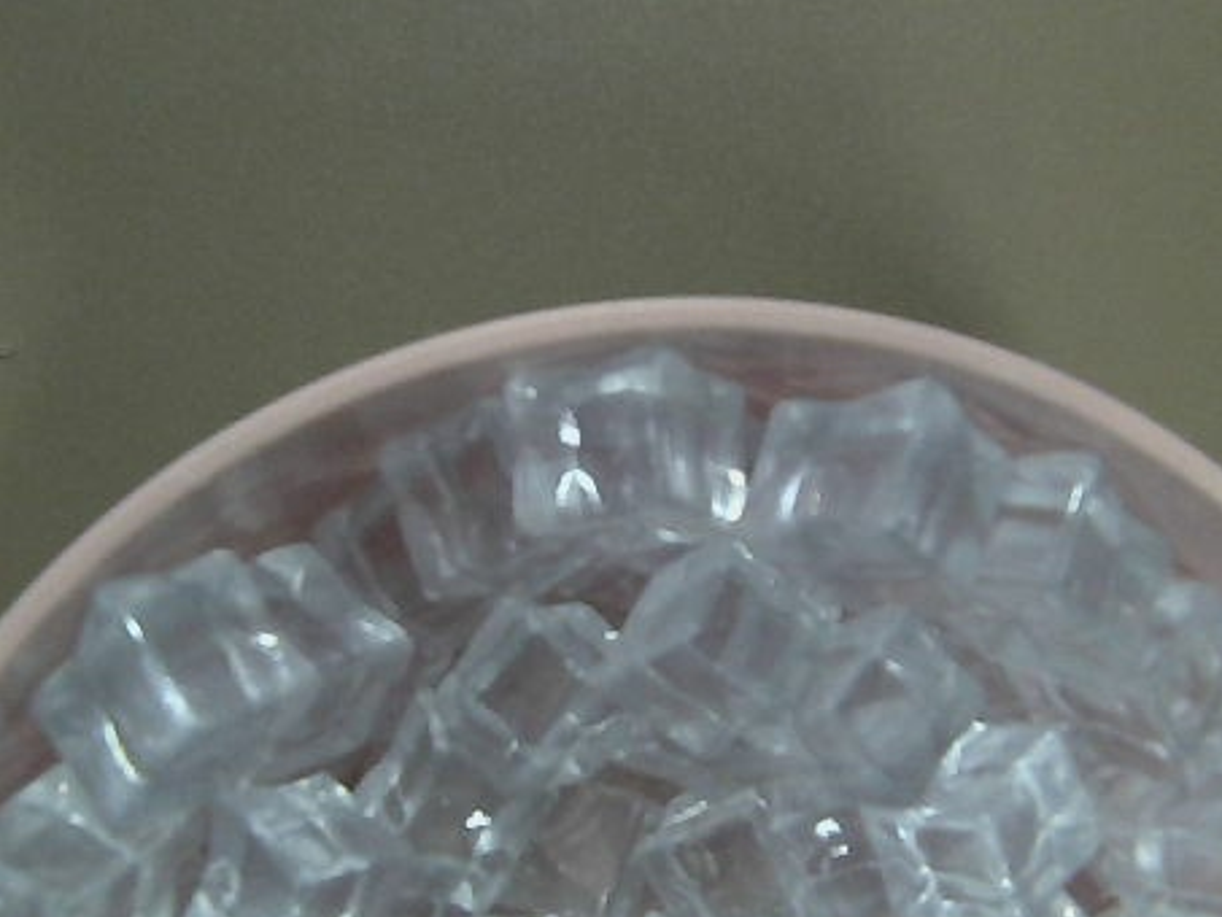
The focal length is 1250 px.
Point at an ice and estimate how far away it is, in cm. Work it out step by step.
Location: (635, 438)
Edges: (517, 455), (746, 437)
Size in pixels = √((746 - 517)² + (455 - 437)²) = 230 px
True size ≈ 2.9 cm
Depth = focal length × true size / size in pixels = 1250 × 2.9 / 230 = 15.8 cm
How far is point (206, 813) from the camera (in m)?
0.159
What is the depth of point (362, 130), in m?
0.230
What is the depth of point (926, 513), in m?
0.153
